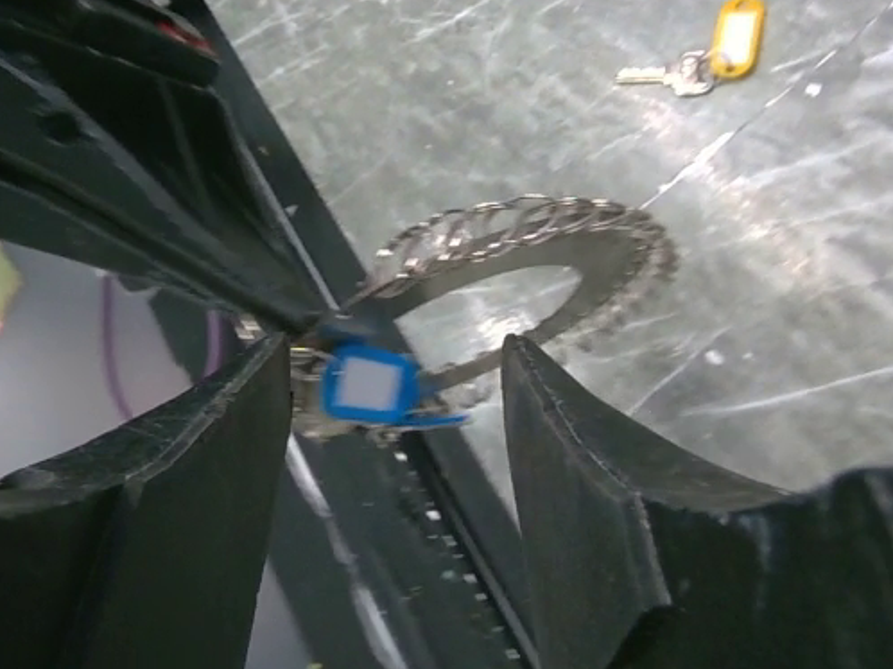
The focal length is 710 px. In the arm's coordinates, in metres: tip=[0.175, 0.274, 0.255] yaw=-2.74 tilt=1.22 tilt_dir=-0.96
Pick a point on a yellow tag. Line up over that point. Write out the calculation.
Yellow tag: at (737, 34)
Going straight down, the gripper lands at: (652, 421)
Error right in the picture ≈ 0.064 m
Error up in the picture ≈ 0.195 m
Picture right, in the arm's axes = (cos(yaw), sin(yaw)) = (cos(-2.74), sin(-2.74)) = (-0.920, -0.391)
Picture up, in the arm's axes = (-sin(yaw), cos(yaw)) = (0.391, -0.920)
Move = error right × picture right + error up × picture up = 0.064 × (-0.920, -0.391) + 0.195 × (0.391, -0.920) = (0.017, -0.204) m
Target = tip + move = (0.175, 0.274) + (0.017, -0.204) = (0.192, 0.070) m
Distance to move = √(0.017² + (-0.204)²) = 0.205 m
Lined up before the move (within 0.02 m)? 0.205 ≥ 0.02, so no
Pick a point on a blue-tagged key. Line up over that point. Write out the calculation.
Blue-tagged key: at (372, 384)
Going straight down, the gripper lands at: (652, 421)
Error right in the picture ≈ -0.035 m
Error up in the picture ≈ 0.000 m
Picture right, in the arm's axes = (cos(yaw), sin(yaw)) = (cos(-2.74), sin(-2.74)) = (-0.920, -0.391)
Picture up, in the arm's axes = (-sin(yaw), cos(yaw)) = (0.391, -0.920)
Move = error right × picture right + error up × picture up = -0.035 × (-0.920, -0.391) + 0.000 × (0.391, -0.920) = (0.032, 0.014) m
Target = tip + move = (0.175, 0.274) + (0.032, 0.014) = (0.207, 0.288) m
Distance to move = √(0.032² + 0.014²) = 0.035 m
Lined up before the move (within 0.02 m)? 0.035 ≥ 0.02, so no
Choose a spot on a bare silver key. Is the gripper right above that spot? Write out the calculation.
Bare silver key: at (689, 78)
Going straight down, the gripper lands at: (652, 421)
Error right in the picture ≈ 0.037 m
Error up in the picture ≈ 0.180 m
Picture right, in the arm's axes = (cos(yaw), sin(yaw)) = (cos(-2.74), sin(-2.74)) = (-0.920, -0.391)
Picture up, in the arm's axes = (-sin(yaw), cos(yaw)) = (0.391, -0.920)
Move = error right × picture right + error up × picture up = 0.037 × (-0.920, -0.391) + 0.180 × (0.391, -0.920) = (0.036, -0.180) m
Target = tip + move = (0.175, 0.274) + (0.036, -0.180) = (0.211, 0.094) m
Distance to move = √(0.036² + (-0.180)²) = 0.184 m
Lined up (within 0.02 m)? 0.184 ≥ 0.02, so no
